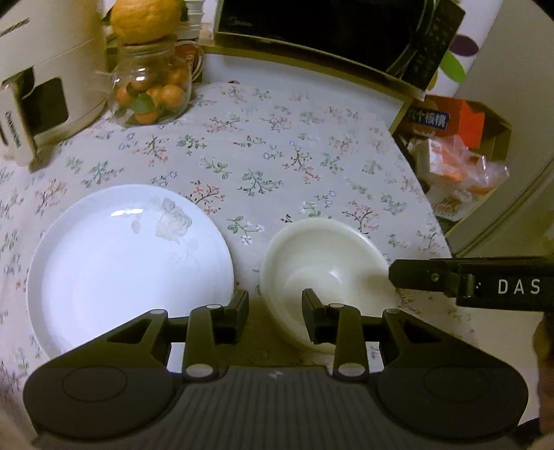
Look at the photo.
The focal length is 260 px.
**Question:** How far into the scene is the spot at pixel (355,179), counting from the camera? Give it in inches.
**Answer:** roughly 15 in

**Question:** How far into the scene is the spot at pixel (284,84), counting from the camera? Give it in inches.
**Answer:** roughly 19 in

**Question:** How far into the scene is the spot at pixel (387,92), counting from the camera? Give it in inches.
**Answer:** roughly 19 in

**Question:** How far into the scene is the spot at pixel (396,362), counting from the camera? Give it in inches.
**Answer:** roughly 2 in

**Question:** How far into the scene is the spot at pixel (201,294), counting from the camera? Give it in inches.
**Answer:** roughly 7 in

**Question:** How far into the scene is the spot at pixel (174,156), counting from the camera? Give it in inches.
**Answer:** roughly 12 in

